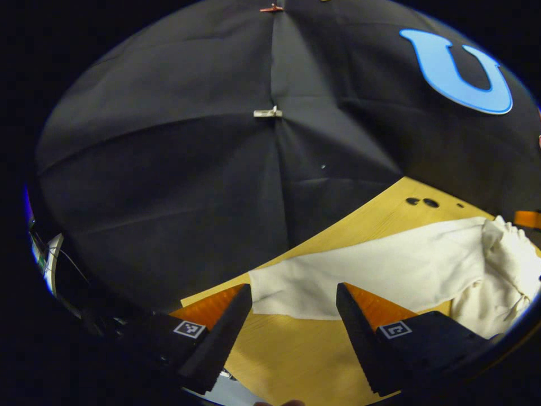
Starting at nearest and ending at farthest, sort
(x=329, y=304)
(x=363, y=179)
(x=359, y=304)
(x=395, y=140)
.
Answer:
(x=359, y=304), (x=329, y=304), (x=395, y=140), (x=363, y=179)

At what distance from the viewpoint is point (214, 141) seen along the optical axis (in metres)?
0.526

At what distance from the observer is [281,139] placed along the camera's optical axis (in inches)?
23.73

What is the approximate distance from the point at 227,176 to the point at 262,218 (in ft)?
0.745

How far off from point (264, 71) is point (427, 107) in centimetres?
53.4

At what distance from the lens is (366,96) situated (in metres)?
0.426

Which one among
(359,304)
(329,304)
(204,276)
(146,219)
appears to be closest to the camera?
(359,304)

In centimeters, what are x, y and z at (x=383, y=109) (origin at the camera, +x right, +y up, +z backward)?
(33.8, 33.9, -41.0)

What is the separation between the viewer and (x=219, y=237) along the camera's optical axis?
66.4 cm

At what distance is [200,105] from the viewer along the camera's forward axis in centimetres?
44.5

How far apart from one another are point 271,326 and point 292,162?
1.878 feet

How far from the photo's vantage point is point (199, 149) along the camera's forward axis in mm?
518

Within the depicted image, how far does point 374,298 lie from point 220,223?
23.87 inches

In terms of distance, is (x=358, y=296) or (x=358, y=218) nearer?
(x=358, y=296)

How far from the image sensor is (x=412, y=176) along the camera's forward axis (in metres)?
0.490

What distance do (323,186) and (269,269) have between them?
0.477m

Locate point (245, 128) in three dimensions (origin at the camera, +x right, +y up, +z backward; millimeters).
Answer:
(-87, 278, -547)

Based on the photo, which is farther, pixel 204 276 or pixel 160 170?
pixel 204 276

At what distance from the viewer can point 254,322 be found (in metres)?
0.195

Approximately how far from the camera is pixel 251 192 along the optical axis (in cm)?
64.7

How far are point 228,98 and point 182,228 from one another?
517 millimetres

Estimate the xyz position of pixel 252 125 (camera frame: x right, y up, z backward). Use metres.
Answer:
(-0.068, 0.292, -0.550)
